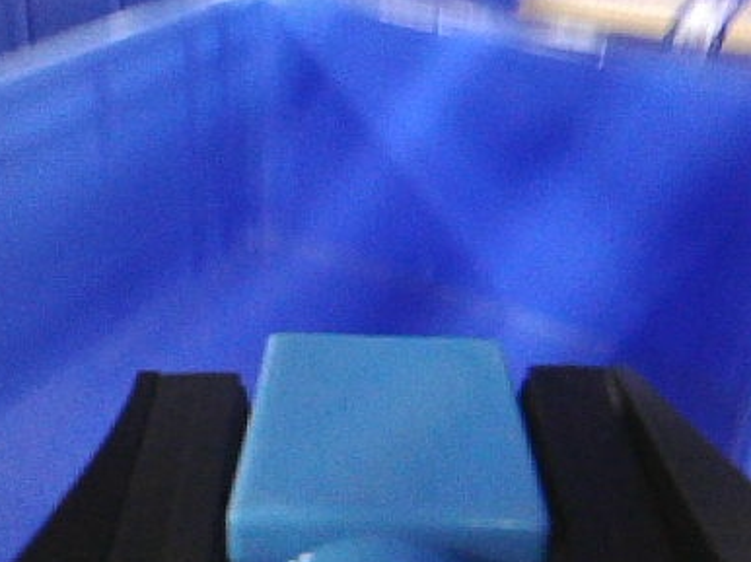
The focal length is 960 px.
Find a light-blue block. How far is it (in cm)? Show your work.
Location: (382, 434)
Endpoints: (240, 464), (534, 464)
Apparent span = 534 − 240 = 294 px
True span ≈ 2.9 cm
Depth = focal length × true span / apparent span = 960 × 2.9 / 294 = 9.5 cm
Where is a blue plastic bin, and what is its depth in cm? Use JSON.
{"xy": [160, 189], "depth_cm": 51.1}
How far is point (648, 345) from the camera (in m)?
0.497
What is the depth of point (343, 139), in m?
0.561
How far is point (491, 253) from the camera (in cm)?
54.3
